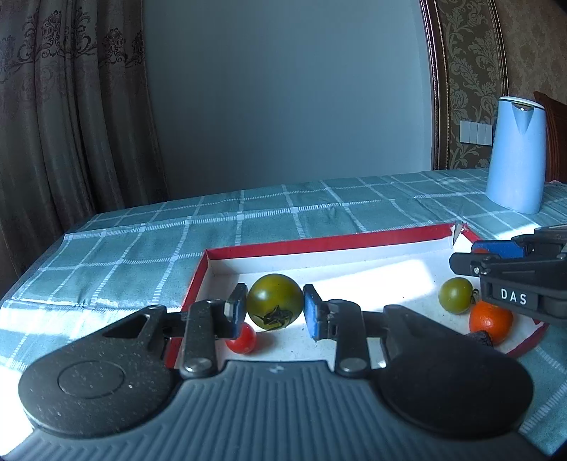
Input: The spot at (383, 176) and the spot at (449, 338): which is further from the camera?
Output: The spot at (383, 176) is further away.
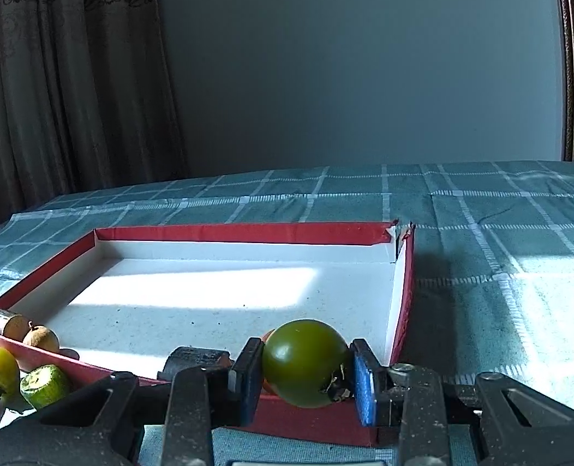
Input: The spot at (332, 253) and the spot at (43, 4): which is further from the camera?
Output: The spot at (43, 4) is further away.
